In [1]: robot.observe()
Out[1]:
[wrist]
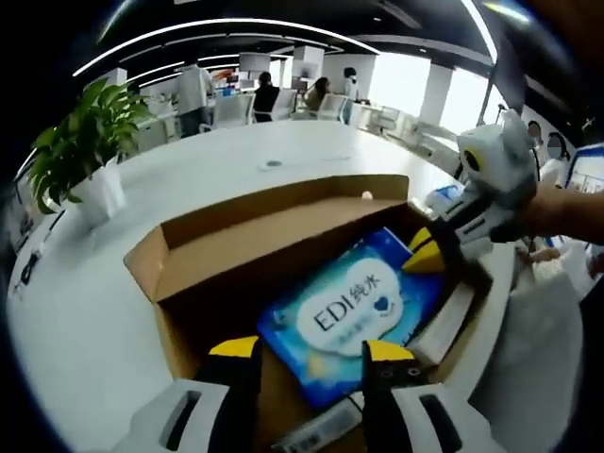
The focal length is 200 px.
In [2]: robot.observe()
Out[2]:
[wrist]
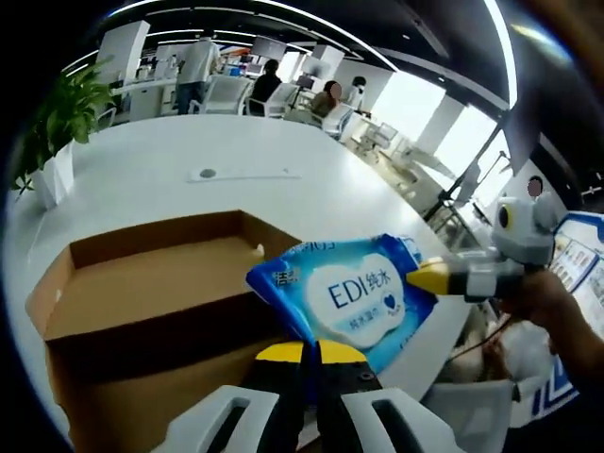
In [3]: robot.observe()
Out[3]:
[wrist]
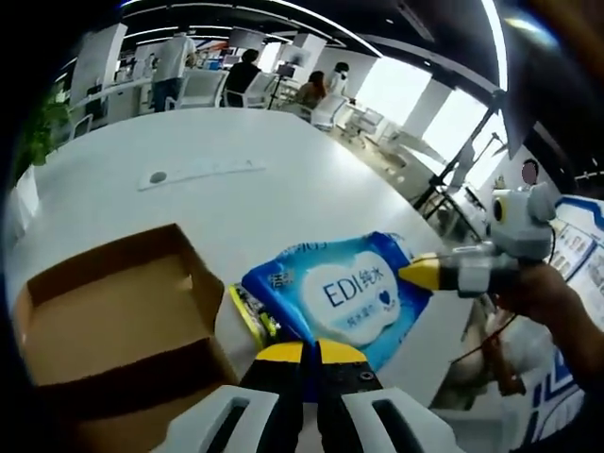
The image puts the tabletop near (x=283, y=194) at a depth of 0.39 m.
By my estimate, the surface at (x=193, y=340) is 0.11 m from the camera.
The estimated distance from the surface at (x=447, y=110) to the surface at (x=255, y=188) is 4.57 m.
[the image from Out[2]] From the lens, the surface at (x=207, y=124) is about 0.59 m away.
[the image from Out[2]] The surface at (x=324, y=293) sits 0.13 m from the camera.
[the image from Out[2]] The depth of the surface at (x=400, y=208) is 0.66 m.
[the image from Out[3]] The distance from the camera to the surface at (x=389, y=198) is 0.58 m.
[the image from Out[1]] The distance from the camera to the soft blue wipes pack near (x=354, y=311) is 0.17 m.
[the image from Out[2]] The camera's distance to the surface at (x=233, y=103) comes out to 1.55 m.
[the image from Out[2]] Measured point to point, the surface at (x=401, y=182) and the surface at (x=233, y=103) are 3.14 m apart.
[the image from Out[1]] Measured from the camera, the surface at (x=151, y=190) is 0.36 m away.
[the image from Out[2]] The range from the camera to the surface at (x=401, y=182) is 3.40 m.
